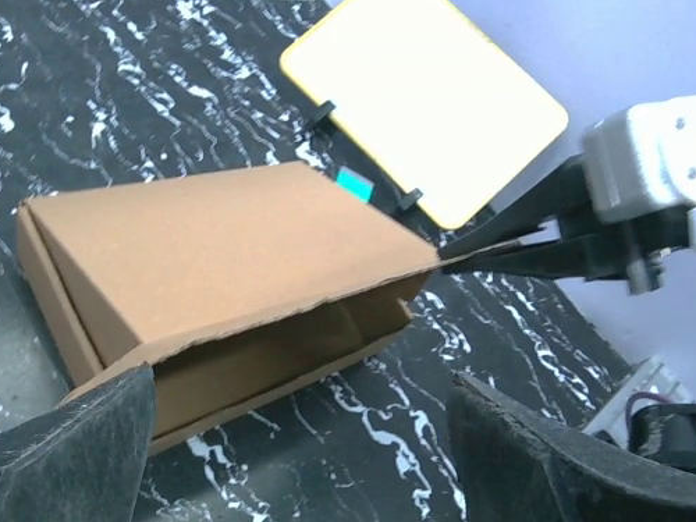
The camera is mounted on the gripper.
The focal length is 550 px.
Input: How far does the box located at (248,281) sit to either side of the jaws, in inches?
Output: Left: 1.3 in.
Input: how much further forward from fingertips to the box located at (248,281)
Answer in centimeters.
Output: 15.2 cm.
